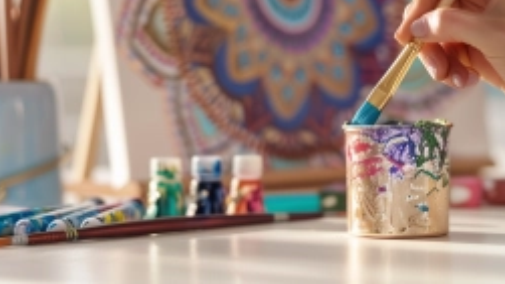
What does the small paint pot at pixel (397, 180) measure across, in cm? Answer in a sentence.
The width across the small paint pot at pixel (397, 180) works out to 5.7 cm.
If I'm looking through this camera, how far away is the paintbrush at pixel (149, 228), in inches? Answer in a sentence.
Relative to the camera, the paintbrush at pixel (149, 228) sits at a depth of 48.9 in.
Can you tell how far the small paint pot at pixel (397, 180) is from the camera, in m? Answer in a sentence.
The camera sees the small paint pot at pixel (397, 180) at a depth of 1.220 m.
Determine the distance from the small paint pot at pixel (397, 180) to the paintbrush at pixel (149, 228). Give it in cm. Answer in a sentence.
A string stretched from the small paint pot at pixel (397, 180) to the paintbrush at pixel (149, 228) would measure 14.7 cm.
